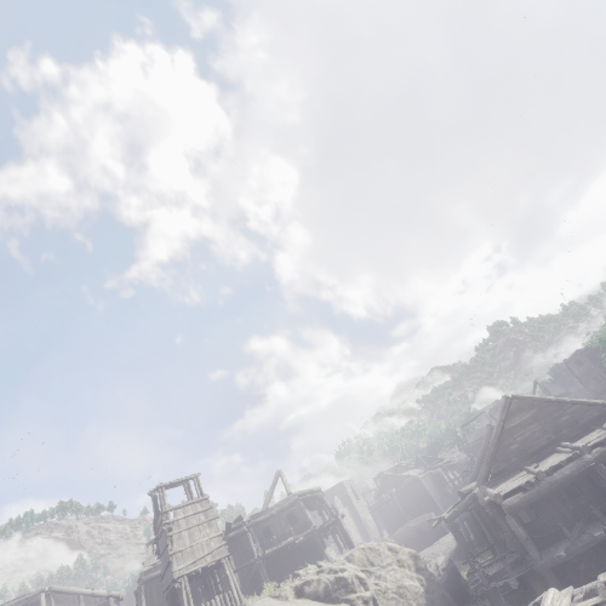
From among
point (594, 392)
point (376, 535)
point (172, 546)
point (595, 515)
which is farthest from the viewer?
point (376, 535)

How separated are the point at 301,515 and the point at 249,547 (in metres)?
5.19

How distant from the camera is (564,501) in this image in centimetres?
2035

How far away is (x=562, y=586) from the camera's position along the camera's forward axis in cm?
1889

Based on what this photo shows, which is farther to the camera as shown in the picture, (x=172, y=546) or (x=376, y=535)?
(x=376, y=535)

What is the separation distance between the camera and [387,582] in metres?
23.4

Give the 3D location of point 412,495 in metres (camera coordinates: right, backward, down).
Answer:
(16.59, -64.35, 30.13)

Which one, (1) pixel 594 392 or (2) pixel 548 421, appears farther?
(1) pixel 594 392

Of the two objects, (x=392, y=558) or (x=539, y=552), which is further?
(x=392, y=558)

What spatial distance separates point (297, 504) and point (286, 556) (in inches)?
152

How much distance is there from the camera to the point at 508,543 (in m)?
22.7

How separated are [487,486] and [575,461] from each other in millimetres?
4229

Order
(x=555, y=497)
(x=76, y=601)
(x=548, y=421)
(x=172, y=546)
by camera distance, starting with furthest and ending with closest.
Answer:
1. (x=76, y=601)
2. (x=172, y=546)
3. (x=548, y=421)
4. (x=555, y=497)

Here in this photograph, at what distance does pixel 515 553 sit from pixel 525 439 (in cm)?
558

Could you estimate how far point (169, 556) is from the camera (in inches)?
969

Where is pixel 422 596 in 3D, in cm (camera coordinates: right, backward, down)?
(653, -2354, 1666)

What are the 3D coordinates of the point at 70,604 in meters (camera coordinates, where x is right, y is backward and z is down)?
(-21.76, -35.26, 27.87)

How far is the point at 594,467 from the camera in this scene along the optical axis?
18.9 meters

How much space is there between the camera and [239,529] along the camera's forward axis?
3178 cm

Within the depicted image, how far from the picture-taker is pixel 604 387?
57.4 meters

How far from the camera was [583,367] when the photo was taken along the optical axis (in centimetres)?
5911

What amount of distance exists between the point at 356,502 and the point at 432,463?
17.3 m

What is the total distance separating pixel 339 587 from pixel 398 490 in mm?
49021
